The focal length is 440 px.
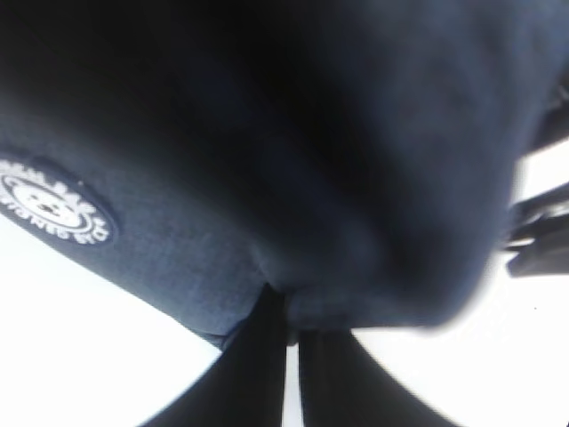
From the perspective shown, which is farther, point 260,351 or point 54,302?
point 54,302

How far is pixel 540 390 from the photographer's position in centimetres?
25.8

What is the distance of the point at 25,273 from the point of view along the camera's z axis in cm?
21.6

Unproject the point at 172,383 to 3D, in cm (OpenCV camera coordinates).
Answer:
(-5.6, 9.3, 22.1)

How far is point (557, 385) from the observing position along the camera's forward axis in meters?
0.26

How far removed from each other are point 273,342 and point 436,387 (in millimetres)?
198

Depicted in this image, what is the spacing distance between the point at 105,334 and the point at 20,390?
0.04 meters

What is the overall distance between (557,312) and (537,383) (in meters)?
0.04

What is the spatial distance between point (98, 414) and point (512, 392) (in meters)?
0.23

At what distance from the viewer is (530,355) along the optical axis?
260mm

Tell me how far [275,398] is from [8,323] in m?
0.20

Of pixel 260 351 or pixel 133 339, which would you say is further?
pixel 133 339

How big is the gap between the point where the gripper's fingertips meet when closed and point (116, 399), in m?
0.14

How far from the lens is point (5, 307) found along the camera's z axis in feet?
0.70

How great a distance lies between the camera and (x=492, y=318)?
0.26 meters

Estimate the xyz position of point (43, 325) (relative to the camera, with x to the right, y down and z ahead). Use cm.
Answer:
(-11.7, 6.1, 21.5)

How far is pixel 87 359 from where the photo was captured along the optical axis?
8.50 inches

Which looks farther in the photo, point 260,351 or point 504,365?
point 504,365

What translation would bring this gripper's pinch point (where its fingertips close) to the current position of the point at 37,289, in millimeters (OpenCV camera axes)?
(-123, 13, 96)

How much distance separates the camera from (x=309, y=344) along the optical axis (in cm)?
8.7

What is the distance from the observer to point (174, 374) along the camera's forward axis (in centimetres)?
22.2

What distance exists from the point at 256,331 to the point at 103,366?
0.16 metres

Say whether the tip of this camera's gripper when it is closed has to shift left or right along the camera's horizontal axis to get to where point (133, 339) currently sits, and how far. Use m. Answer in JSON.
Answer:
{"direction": "left", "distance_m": 0.078}

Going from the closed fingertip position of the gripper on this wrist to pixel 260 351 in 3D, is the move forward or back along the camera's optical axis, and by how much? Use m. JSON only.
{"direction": "back", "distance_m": 0.038}

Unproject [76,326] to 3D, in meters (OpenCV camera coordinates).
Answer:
(-0.103, 0.063, 0.217)
